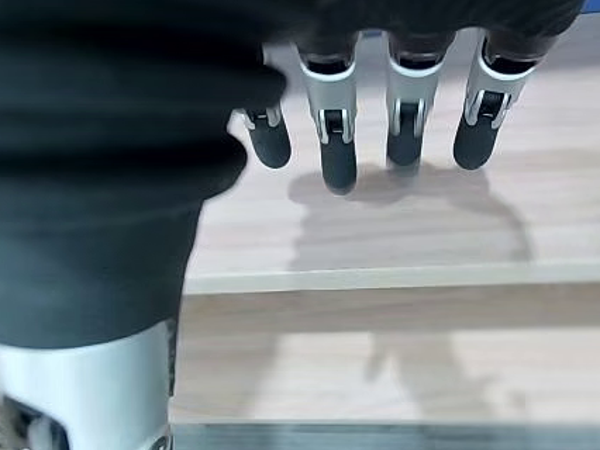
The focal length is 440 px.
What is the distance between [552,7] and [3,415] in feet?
0.382

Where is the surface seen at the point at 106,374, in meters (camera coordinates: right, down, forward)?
(-0.030, 0.024, 0.070)

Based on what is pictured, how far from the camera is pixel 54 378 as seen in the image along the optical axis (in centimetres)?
6.8

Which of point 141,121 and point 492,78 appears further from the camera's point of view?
point 492,78

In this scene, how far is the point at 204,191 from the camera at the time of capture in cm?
6.2

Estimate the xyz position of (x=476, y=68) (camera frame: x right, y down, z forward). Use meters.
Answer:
(0.050, -0.044, 0.126)

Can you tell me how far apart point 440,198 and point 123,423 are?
0.127m

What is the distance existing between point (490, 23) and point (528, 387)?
0.505 metres

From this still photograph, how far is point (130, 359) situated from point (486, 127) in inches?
4.79

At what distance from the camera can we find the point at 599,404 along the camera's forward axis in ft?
1.622

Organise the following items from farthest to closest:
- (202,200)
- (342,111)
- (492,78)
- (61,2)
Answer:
(342,111) > (492,78) > (202,200) > (61,2)

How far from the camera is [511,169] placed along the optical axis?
162 millimetres

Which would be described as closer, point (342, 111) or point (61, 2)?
point (61, 2)

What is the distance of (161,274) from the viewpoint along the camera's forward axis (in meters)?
0.067

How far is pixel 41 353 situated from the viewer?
0.214ft

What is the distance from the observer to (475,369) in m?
0.457

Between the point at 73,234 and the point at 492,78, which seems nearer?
the point at 73,234

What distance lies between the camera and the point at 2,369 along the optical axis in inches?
2.66

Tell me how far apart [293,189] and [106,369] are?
4.66 inches

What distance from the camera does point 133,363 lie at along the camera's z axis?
0.234 feet

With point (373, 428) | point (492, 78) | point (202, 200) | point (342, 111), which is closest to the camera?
point (202, 200)

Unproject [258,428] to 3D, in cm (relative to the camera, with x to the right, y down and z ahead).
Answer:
(-6.0, 29.2, 61.7)

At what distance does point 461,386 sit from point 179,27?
20.28 inches
